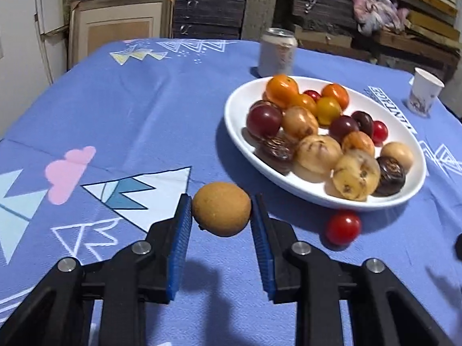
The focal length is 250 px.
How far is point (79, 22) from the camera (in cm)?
118.0
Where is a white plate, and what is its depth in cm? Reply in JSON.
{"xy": [236, 134], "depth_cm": 24.0}
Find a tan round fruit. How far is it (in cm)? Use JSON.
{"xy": [222, 215], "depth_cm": 11.1}
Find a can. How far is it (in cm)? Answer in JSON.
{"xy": [277, 51], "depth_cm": 39.7}
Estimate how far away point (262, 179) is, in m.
0.242
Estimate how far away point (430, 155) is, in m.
0.289
